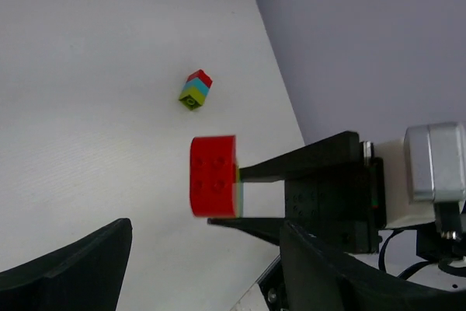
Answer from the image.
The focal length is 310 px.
Side of the lime green brick @ x=192, y=99 with respect to the end effector: left or right? Tell me briefly.
From what I can see, left.
Where along the depth axis is the lime green brick @ x=192, y=99, counting from the camera? Tell me briefly.
49.9 cm.
